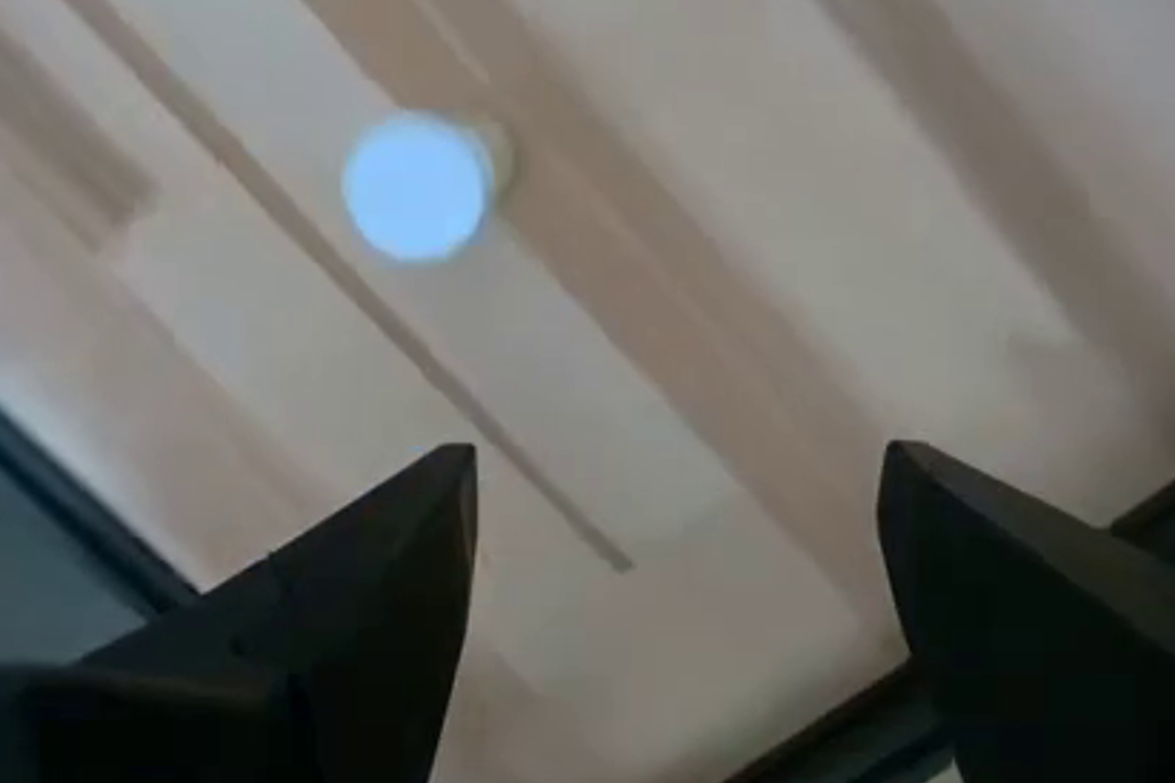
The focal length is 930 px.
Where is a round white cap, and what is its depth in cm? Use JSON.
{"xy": [418, 167], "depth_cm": 17.8}
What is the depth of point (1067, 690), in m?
0.07
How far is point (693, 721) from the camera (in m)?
0.28
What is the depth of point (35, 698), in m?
0.04
